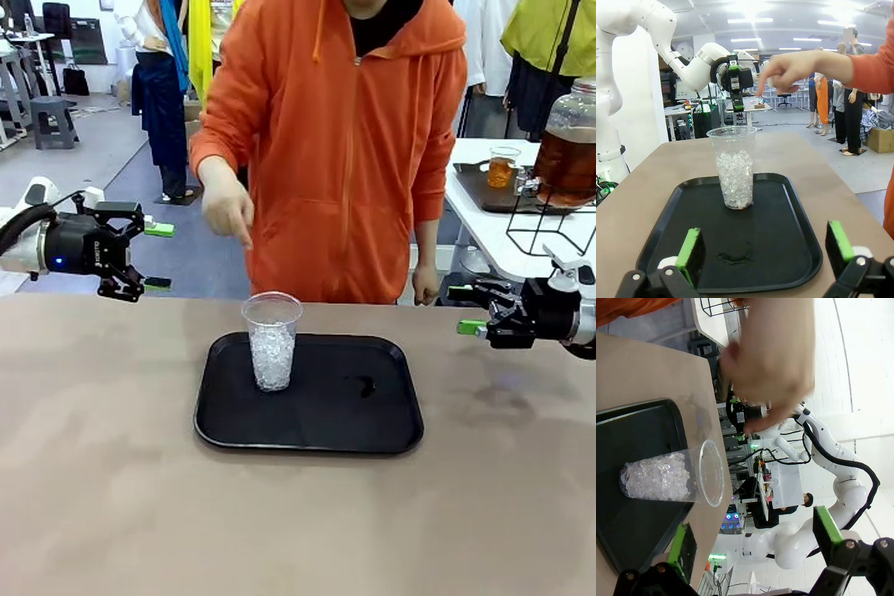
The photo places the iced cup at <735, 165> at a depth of forty centimetres.
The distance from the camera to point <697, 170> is sixty-three centimetres.
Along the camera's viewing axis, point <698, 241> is thirteen centimetres out.
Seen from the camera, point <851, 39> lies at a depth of two hundred sixty-three centimetres.
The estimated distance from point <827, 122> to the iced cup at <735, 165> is four hundred twenty-one centimetres.
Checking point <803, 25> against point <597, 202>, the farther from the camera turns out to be point <803, 25>.
